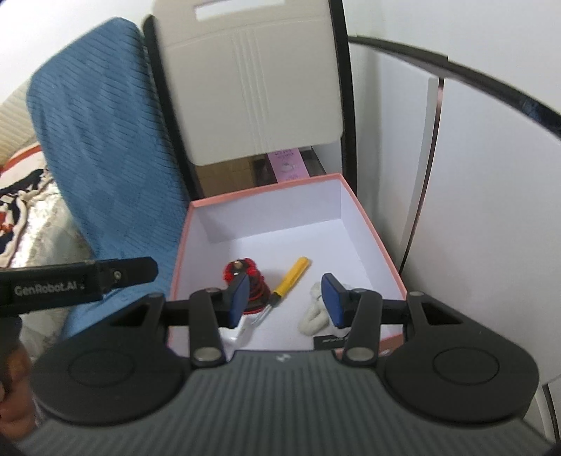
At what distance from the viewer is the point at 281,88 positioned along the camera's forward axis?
39.5cm

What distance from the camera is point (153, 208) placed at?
516 mm

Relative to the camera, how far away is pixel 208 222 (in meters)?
0.520

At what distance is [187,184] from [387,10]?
0.500 metres

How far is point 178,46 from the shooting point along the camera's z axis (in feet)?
1.061

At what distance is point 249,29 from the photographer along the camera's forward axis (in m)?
0.322

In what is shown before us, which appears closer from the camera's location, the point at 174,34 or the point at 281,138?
the point at 174,34

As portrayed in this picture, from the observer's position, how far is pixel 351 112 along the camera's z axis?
0.433 meters

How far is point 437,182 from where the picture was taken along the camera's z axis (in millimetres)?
348

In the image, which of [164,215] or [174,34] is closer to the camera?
[174,34]

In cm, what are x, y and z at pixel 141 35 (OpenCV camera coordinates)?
(-24.8, -31.3, 30.8)

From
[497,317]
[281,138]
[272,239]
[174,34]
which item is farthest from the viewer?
[272,239]

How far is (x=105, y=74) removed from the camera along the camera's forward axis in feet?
1.085

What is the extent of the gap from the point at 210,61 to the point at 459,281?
1.733ft

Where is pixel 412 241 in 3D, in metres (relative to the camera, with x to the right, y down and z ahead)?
(0.251, 0.048, 0.471)

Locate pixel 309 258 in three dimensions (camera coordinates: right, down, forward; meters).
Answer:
(0.046, 0.082, 0.506)

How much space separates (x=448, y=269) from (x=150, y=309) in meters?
0.426

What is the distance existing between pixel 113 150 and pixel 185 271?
11.55 inches

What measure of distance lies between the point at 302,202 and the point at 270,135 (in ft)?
0.504

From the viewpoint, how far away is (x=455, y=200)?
31.2 centimetres

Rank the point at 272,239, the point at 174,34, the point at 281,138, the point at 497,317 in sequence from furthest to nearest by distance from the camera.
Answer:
1. the point at 272,239
2. the point at 281,138
3. the point at 174,34
4. the point at 497,317

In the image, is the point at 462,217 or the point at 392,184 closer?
the point at 462,217

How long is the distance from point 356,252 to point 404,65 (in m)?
0.362
